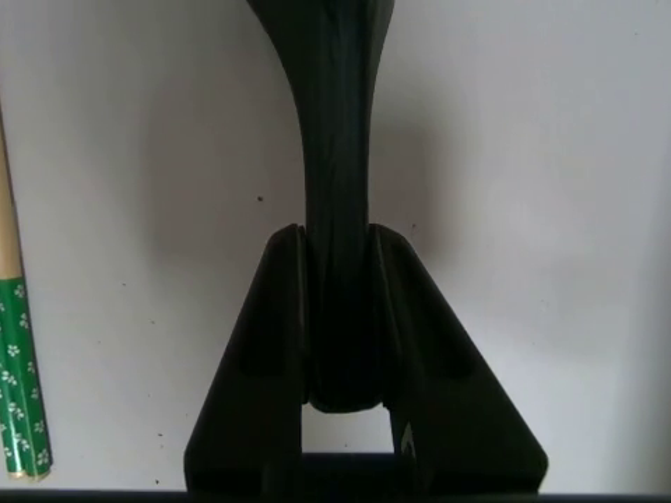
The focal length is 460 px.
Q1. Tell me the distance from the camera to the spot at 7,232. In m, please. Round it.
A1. About 0.16 m.

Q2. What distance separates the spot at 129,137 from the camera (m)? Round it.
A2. About 0.16 m.

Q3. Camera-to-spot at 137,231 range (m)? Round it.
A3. About 0.17 m.

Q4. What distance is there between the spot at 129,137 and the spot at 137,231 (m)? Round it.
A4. About 0.03 m.

